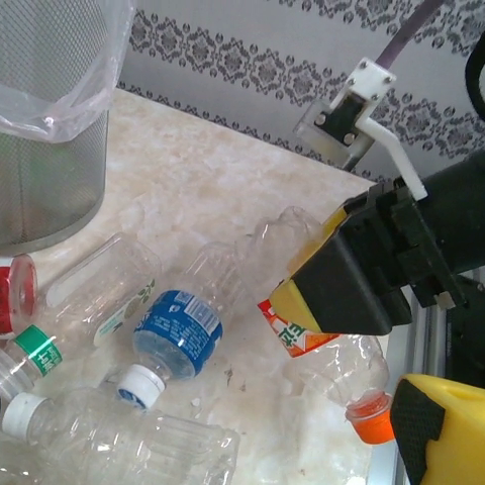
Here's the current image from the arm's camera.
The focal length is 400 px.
### How far back from the lens is the blue-labelled bottle near (179, 333)? Round it. Tell me briefly.
The range from the camera to the blue-labelled bottle near (179, 333) is 12 inches.

